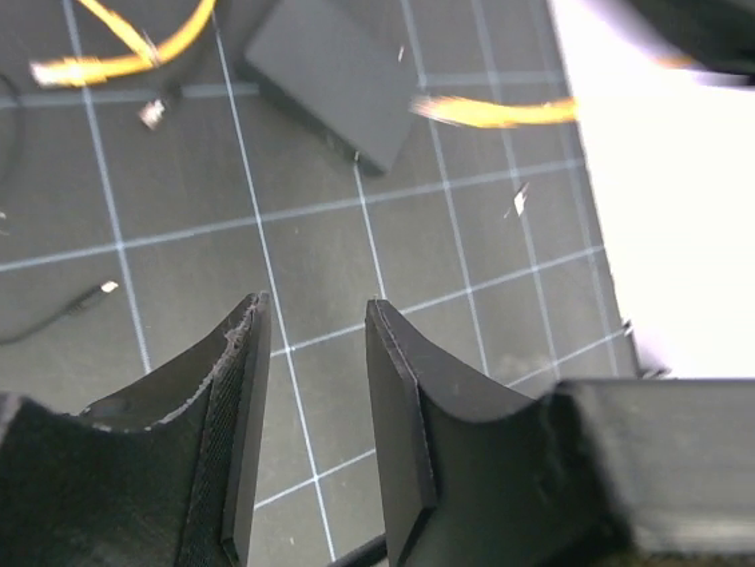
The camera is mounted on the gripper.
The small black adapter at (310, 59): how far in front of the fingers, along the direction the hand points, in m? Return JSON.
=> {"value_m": 0.322}
